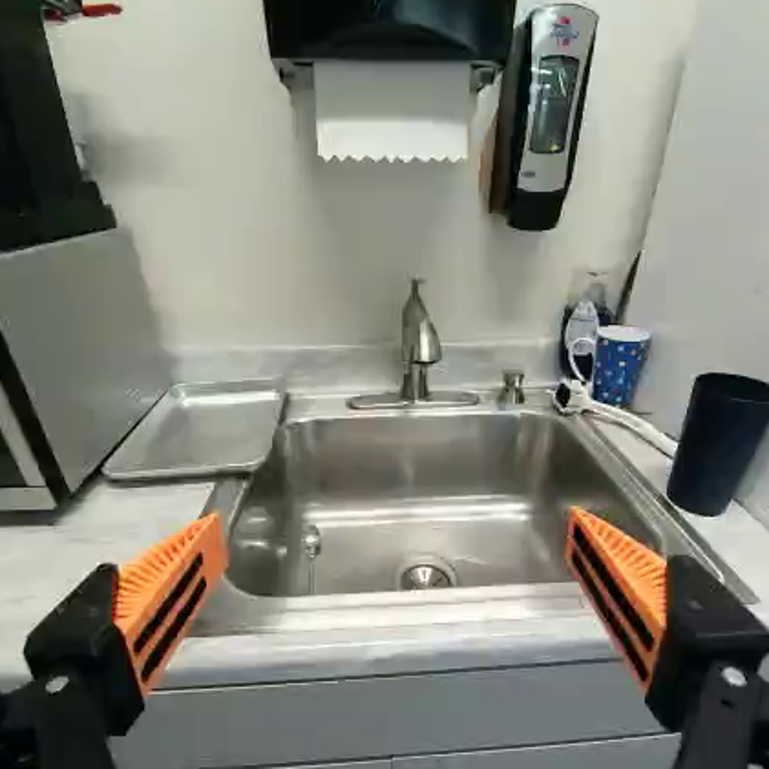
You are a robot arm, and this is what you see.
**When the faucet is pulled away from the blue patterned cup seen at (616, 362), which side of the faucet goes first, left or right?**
Left

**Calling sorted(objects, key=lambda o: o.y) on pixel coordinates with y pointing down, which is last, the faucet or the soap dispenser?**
The faucet

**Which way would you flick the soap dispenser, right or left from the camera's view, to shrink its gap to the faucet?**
Left

